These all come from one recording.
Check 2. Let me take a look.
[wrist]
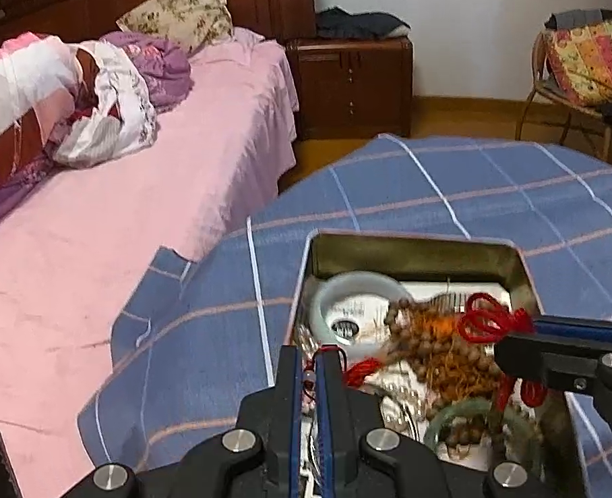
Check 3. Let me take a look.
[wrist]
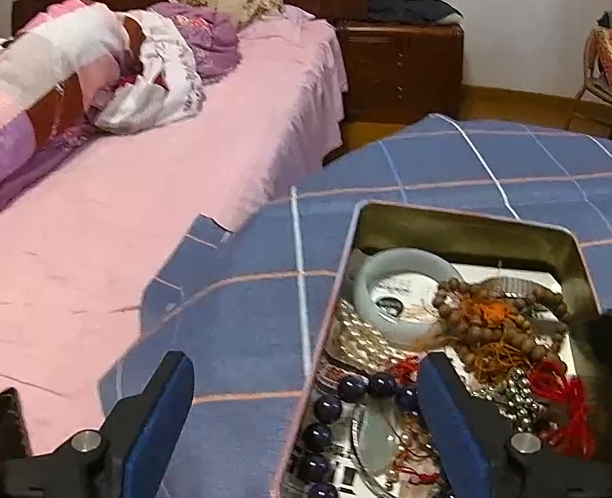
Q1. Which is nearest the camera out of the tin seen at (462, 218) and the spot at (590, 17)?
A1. The tin seen at (462, 218).

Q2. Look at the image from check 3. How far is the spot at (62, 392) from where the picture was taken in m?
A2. 0.367 m.

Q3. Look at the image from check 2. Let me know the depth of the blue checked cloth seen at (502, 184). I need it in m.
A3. 0.393 m.

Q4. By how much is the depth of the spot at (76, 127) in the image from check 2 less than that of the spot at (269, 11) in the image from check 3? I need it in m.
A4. 0.613 m.

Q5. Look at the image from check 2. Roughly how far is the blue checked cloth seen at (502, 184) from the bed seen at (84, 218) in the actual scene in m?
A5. 0.660 m.

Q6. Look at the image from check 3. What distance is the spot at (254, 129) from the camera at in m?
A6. 0.817 m.

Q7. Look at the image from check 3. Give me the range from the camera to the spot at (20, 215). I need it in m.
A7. 0.641 m.

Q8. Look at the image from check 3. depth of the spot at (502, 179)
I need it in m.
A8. 0.346 m.

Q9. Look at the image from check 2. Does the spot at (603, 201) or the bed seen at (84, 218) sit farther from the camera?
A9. The bed seen at (84, 218).

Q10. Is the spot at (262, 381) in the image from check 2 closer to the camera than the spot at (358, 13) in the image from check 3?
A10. Yes.

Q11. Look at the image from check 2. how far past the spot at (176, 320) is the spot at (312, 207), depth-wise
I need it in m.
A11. 0.086 m.

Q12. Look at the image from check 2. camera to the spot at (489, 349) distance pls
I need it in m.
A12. 0.232 m.

